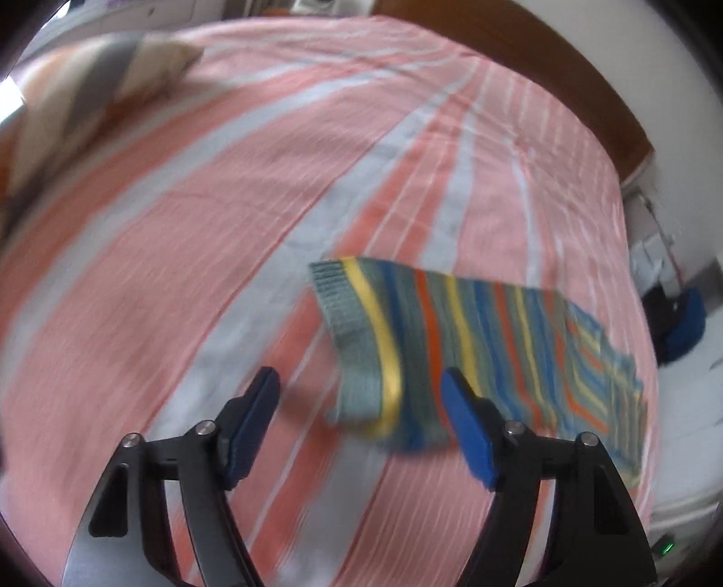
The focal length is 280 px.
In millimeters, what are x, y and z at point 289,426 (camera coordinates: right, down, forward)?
(-33, 58, 112)

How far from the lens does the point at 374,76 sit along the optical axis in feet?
1.069

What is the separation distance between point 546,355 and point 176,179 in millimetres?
314

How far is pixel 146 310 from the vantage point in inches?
4.10

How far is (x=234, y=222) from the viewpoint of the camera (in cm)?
14.2

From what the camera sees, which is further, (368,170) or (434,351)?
(368,170)

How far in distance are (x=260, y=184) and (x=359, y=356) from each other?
12.2cm

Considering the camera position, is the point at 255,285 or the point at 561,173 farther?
the point at 561,173

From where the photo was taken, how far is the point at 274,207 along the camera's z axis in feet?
0.512

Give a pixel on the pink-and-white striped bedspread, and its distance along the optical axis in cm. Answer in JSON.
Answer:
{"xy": [204, 253], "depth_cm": 12.8}

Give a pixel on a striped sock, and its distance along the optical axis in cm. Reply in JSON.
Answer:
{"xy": [475, 343], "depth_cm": 17.2}

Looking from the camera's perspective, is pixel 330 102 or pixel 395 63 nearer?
pixel 330 102

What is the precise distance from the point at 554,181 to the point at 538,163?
0.179 ft

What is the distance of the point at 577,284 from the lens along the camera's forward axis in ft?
0.984

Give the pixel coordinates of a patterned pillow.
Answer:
(91, 90)

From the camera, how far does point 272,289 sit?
0.136 m

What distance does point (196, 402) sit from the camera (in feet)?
0.325

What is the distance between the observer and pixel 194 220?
0.434 feet

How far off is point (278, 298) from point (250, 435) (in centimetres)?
7.4

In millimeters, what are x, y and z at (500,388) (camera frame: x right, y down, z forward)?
(95, 63, 165)
